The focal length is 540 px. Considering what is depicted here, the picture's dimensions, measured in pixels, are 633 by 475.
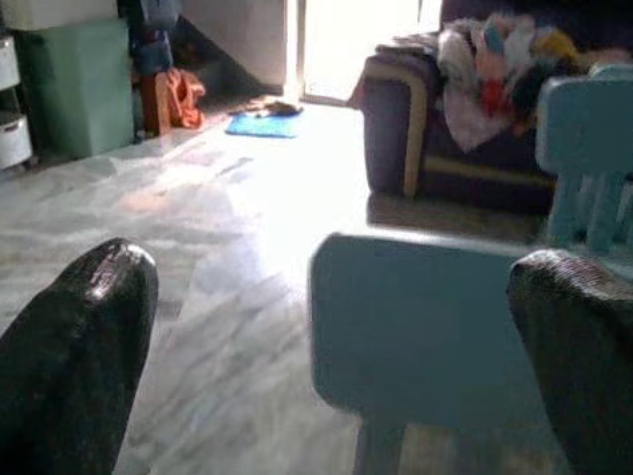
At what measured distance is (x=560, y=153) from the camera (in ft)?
3.68

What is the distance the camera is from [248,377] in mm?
1262

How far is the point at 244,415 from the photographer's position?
116.7 centimetres

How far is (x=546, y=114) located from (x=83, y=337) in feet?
3.78

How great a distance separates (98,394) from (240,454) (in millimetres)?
1094

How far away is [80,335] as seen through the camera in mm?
70

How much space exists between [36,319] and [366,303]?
1.511ft

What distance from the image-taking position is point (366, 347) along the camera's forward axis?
0.54m

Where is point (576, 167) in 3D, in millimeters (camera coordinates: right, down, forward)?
(528, -142, 1143)

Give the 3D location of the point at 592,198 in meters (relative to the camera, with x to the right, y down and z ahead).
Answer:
(0.616, -0.087, 1.257)

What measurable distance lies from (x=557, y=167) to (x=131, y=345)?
1.18 meters

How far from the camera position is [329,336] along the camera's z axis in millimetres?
544

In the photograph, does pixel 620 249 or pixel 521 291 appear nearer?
pixel 521 291

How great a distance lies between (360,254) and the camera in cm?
50.9

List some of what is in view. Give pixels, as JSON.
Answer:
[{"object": "backrest", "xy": [423, 329]}]

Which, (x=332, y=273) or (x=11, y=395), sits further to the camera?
(x=332, y=273)

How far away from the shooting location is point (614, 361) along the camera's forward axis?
0.245ft
